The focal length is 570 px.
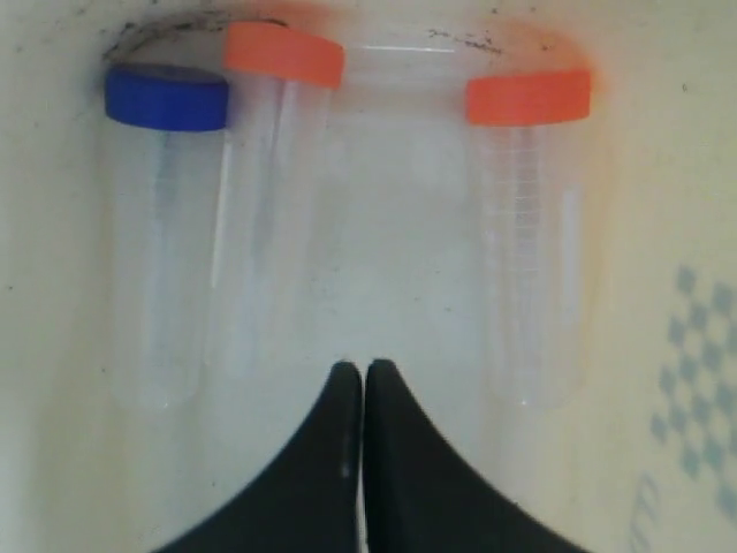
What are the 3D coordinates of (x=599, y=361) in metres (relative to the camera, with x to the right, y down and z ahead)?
(0.073, 0.034, 0.180)

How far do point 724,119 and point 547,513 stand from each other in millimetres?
161

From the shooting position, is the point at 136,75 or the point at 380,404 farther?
the point at 136,75

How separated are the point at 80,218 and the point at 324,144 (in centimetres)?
7.6

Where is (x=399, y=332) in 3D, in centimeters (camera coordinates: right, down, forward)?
(1.1, 2.7, 19.9)

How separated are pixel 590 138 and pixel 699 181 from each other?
49 mm

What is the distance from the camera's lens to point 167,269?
194 millimetres

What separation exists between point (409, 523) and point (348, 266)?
13.3 cm

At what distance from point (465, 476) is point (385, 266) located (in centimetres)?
12.0

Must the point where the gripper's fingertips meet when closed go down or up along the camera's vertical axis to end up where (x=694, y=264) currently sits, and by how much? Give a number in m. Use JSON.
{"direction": "up", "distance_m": 0.030}

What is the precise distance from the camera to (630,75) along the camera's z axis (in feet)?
0.468

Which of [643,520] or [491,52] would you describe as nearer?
[643,520]

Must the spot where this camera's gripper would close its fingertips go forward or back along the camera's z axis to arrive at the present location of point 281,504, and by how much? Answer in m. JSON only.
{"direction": "back", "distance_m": 0.052}

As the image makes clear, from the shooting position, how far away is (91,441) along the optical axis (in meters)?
0.186

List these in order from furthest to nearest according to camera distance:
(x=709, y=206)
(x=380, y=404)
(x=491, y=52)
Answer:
1. (x=491, y=52)
2. (x=709, y=206)
3. (x=380, y=404)

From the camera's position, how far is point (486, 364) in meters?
0.201

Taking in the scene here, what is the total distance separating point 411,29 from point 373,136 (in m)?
0.033

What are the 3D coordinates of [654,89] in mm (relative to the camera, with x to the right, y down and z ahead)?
(68, -39, 135)

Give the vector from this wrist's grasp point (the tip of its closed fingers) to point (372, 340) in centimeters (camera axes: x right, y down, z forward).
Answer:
(0.3, -0.1, 8.0)

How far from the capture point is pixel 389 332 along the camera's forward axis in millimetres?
199

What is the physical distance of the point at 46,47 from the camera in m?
0.131

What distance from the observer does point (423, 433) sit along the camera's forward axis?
0.286 feet

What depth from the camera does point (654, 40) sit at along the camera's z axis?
122 millimetres

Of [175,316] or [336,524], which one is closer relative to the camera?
[336,524]

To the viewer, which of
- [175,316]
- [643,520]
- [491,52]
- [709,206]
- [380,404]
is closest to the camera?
[380,404]

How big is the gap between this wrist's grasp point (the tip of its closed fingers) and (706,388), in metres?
0.075

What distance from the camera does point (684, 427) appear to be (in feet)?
0.437
